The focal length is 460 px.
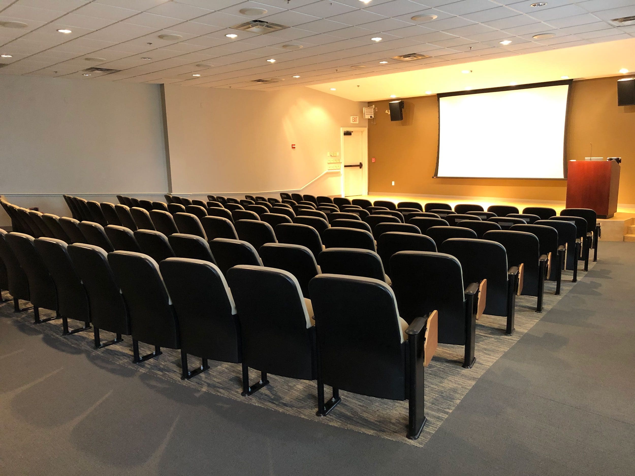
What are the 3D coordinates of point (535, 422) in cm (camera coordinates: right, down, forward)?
(119, 101, 252)

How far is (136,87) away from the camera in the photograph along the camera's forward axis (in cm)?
1160

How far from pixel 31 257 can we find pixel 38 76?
8078 millimetres

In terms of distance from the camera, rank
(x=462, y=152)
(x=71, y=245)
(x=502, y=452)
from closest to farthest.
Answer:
(x=502, y=452) → (x=71, y=245) → (x=462, y=152)

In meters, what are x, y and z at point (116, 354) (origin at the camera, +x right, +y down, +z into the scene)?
(-1.56, 0.91, 3.58)

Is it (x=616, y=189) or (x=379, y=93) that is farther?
(x=379, y=93)

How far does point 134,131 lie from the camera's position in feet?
38.4

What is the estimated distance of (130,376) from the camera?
3.20 meters

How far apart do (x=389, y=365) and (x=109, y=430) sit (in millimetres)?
1592

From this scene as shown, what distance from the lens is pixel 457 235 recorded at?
173 inches

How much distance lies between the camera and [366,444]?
2367 millimetres

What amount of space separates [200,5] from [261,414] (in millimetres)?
4863

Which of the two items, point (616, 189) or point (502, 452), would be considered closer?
point (502, 452)

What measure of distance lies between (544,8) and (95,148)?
9.85 m

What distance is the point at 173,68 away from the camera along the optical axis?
9.50 m

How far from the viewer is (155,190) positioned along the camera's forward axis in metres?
12.2

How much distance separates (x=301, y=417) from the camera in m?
2.65

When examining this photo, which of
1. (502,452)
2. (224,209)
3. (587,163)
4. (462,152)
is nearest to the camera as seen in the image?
(502,452)

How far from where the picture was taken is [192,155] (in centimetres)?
1244

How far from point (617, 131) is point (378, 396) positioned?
12165mm

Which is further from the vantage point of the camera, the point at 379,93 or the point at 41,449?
the point at 379,93

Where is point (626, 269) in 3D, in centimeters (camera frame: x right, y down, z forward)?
(418, 43, 623)

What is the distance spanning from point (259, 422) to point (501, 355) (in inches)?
74.9
